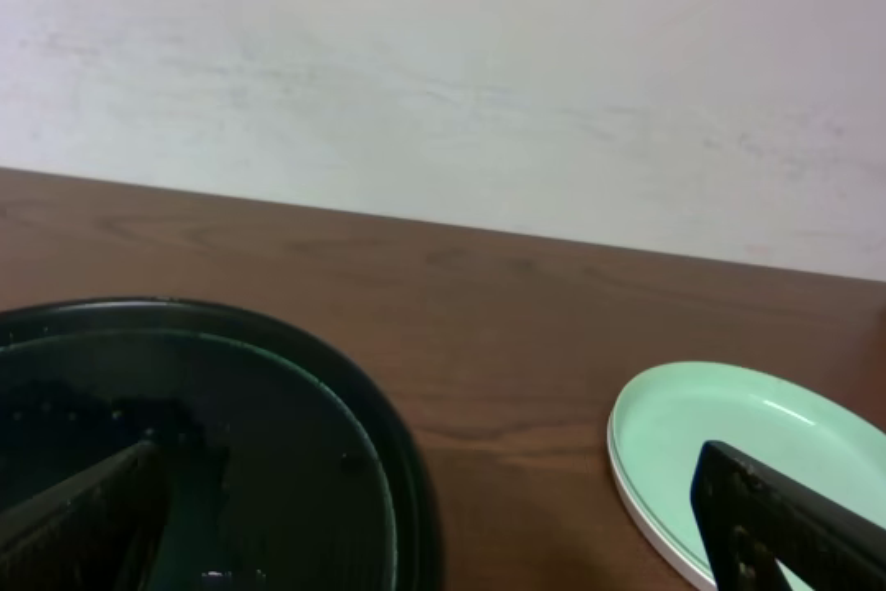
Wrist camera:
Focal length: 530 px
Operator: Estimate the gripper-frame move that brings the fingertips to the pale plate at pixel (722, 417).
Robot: Right by 20.2 cm, down by 15.4 cm, forward by 22.1 cm
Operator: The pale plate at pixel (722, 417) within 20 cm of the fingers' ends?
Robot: Nope
